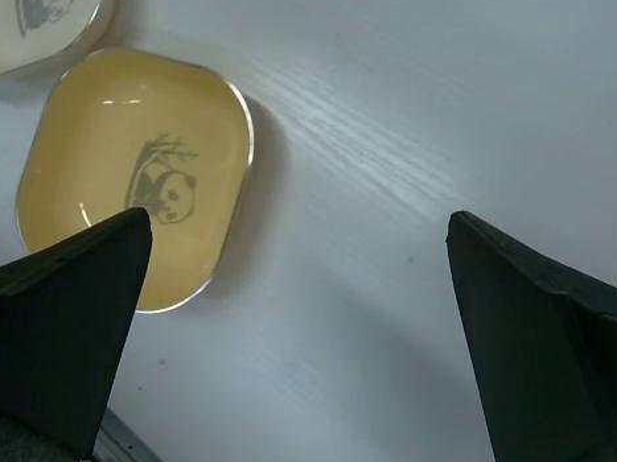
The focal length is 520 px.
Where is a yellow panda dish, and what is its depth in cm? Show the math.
Location: (142, 130)
Edge pixels: (34, 144), (234, 209)
Size in the image = √((234 - 34)² + (209 - 144)²) = 210 px
True size ≈ 13.2 cm
Distance from the camera = focal length · true size / size in the image = 520 · 13.2 / 210 = 32.7 cm
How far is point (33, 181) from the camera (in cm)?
31.8
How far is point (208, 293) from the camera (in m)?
0.31
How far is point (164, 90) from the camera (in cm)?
32.7
